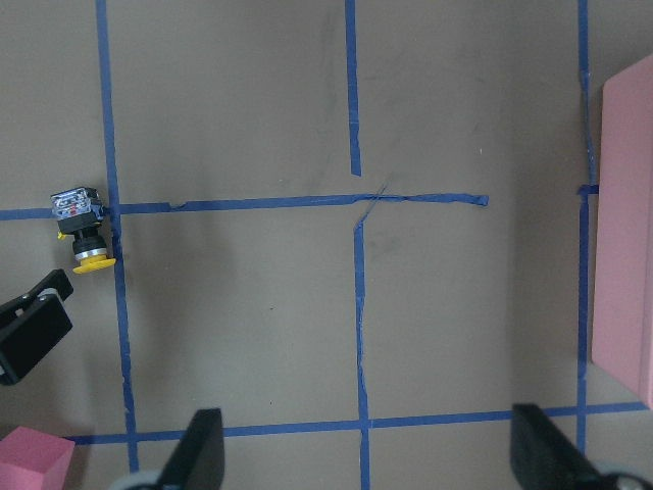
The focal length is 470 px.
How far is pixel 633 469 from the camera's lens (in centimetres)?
52.0

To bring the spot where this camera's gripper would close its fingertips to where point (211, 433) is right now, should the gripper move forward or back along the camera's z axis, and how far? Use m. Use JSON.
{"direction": "back", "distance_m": 0.029}

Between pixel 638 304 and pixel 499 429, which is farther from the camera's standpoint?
pixel 499 429

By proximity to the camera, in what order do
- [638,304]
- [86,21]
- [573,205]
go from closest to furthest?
[638,304], [86,21], [573,205]

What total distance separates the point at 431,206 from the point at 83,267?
0.343 meters

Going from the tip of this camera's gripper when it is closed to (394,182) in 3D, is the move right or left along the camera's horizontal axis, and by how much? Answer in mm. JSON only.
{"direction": "right", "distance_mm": 55}

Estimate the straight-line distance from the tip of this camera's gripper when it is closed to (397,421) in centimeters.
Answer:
37.1

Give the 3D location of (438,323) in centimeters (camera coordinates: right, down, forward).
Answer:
(11.6, 8.0, 49.7)

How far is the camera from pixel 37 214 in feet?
1.544

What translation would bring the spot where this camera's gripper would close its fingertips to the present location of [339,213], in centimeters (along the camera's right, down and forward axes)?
(-0.1, -9.1, 32.2)

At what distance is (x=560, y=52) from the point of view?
0.478 m

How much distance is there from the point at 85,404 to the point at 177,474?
448 millimetres

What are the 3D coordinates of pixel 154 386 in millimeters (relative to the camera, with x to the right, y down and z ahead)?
(-179, 144, 489)

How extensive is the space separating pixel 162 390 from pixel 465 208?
0.365 meters

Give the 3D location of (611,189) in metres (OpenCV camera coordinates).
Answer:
(0.282, -0.057, 0.469)

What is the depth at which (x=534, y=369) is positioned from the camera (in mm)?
505

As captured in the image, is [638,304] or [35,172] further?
[35,172]

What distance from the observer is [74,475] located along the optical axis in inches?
19.44

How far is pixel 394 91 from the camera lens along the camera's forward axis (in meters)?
0.474

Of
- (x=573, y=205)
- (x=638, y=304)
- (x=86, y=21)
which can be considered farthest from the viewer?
(x=573, y=205)

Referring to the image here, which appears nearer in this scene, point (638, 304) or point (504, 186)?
point (638, 304)

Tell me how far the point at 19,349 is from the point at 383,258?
0.321 meters

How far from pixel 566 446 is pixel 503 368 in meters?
0.414

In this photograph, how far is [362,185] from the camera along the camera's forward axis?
48.1 cm

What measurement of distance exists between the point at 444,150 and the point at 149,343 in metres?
0.360

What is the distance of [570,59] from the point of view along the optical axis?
1.573 feet

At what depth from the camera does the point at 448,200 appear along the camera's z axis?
48.6cm
